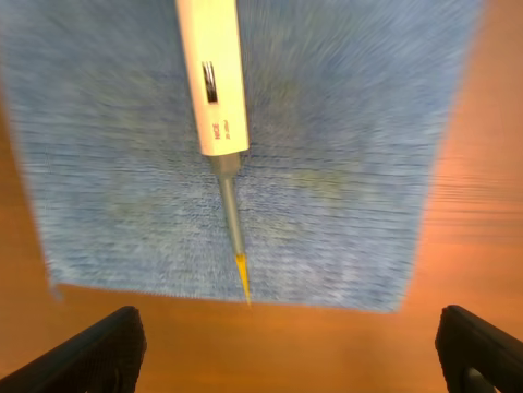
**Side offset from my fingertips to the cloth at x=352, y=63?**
3.4 cm to the right.

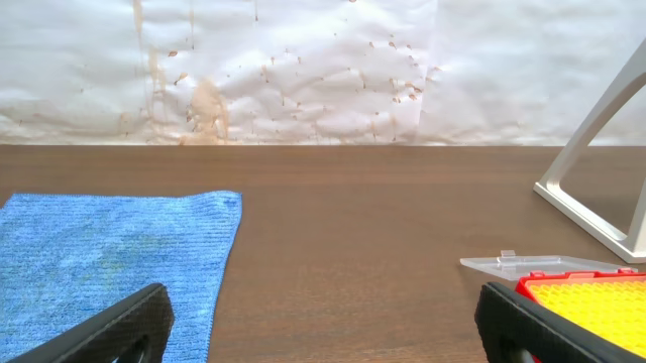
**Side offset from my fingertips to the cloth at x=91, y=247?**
25.8 cm to the left.

